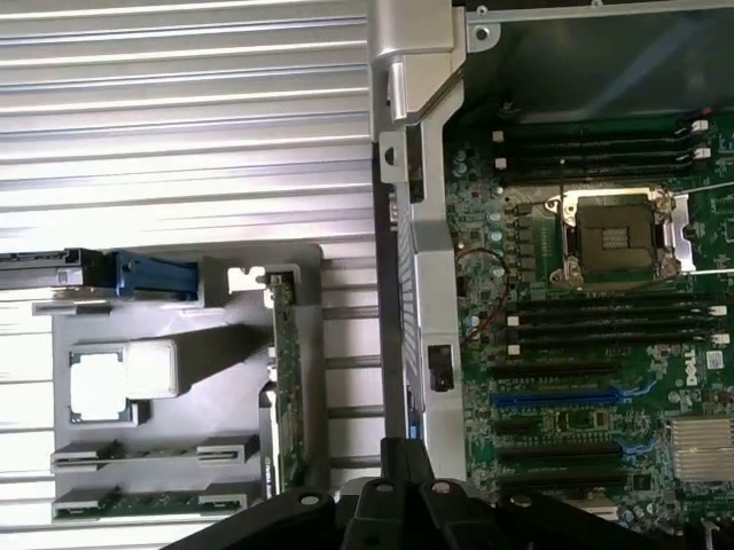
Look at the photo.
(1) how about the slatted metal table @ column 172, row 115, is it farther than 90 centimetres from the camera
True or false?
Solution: false
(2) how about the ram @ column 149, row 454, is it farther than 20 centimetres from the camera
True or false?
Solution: true
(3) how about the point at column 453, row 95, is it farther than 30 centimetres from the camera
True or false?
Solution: false
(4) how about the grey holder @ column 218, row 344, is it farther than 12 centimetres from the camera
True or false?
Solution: true
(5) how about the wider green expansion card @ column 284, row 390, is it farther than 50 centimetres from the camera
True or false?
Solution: false
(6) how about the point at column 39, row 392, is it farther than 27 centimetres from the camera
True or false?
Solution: true
